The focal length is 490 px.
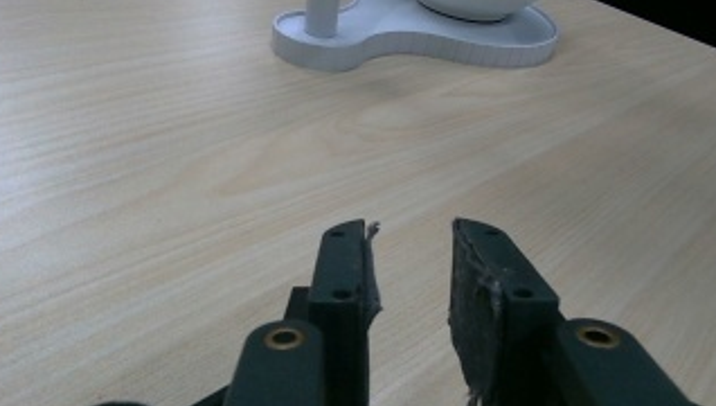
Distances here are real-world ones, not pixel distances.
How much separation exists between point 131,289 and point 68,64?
0.158 meters

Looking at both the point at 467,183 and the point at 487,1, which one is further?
the point at 487,1

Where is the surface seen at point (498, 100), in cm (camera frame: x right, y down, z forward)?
(8.8, -6.4, 30.6)

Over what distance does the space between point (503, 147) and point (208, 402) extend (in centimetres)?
22.3

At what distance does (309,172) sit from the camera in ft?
0.706

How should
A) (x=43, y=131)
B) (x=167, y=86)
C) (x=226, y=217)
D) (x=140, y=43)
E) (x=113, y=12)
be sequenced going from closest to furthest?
1. (x=226, y=217)
2. (x=43, y=131)
3. (x=167, y=86)
4. (x=140, y=43)
5. (x=113, y=12)

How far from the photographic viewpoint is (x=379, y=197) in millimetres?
210

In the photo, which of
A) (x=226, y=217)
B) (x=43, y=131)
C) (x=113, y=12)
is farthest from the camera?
(x=113, y=12)

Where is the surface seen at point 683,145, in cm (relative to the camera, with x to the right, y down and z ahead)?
(20.4, -3.6, 30.1)

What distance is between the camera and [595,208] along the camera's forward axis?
23.1 cm

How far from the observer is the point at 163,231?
174 mm

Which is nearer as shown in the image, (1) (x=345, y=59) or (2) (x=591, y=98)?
(1) (x=345, y=59)

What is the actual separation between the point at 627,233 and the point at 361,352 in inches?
7.43

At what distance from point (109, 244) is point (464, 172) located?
156mm

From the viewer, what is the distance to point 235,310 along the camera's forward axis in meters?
0.153

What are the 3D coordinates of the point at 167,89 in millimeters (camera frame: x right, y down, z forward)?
(-96, -57, 251)

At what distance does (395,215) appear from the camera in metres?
0.203

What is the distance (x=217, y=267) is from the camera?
0.165 m

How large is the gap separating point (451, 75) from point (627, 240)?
15.7 cm

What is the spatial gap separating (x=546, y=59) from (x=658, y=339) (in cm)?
25.5

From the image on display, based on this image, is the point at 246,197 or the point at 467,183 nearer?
the point at 246,197

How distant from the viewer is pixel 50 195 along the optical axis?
17.9cm

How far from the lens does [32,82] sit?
0.235 metres
